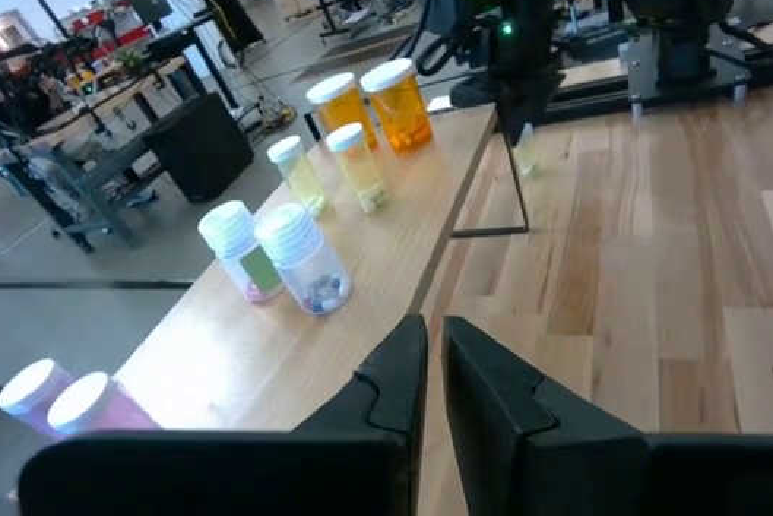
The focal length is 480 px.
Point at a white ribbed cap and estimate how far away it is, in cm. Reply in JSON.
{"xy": [288, 233], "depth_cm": 25.1}
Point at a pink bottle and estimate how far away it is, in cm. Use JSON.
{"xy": [35, 386], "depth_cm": 21.3}
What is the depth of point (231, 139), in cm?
328.0
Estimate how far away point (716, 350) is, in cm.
32.6
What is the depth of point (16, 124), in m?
2.720
